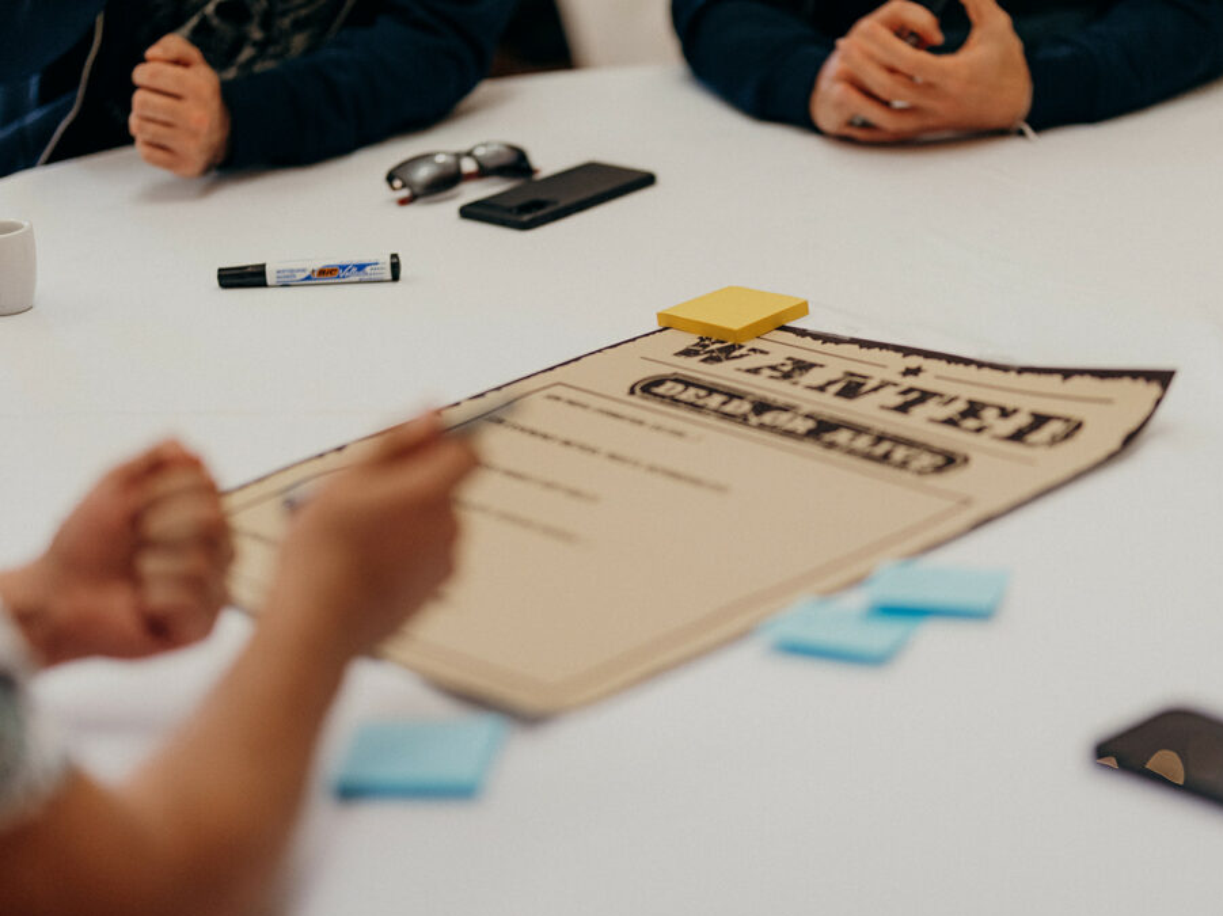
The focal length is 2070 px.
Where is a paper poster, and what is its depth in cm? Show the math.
Position in the image: (705, 495)
Edges: (246, 605), (1170, 377)
Size in the image = √((1170 − 246)² + (605 − 377)²) = 952 px
Actual size ≈ 51.6 cm
Depth = focal length × actual size ÷ size in the image = 2070 × 51.6 ÷ 952 = 112.2 cm
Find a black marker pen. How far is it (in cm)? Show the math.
Position in the image: (310, 273)
Edges: (217, 277), (399, 269)
Size in the image = √((399 − 217)² + (277 − 269)²) = 182 px
Actual size ≈ 12.9 cm
Depth = focal length × actual size ÷ size in the image = 2070 × 12.9 ÷ 182 = 146.7 cm
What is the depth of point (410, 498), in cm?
95.8
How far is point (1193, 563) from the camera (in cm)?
105.3
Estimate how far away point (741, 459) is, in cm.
113.8
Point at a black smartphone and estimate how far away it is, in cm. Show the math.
Position in the image: (557, 194)
Edges: (463, 217), (653, 174)
Size in the image = √((653 − 463)² + (217 − 174)²) = 195 px
Actual size ≈ 15.2 cm
Depth = focal length × actual size ÷ size in the image = 2070 × 15.2 ÷ 195 = 161.4 cm
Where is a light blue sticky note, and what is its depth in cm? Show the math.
Position in the image: (421, 757)
Edges: (338, 771), (505, 738)
Size in the image = √((505 − 338)² + (771 − 738)²) = 170 px
Actual size ≈ 8.0 cm
Depth = focal length × actual size ÷ size in the image = 2070 × 8.0 ÷ 170 = 97.4 cm
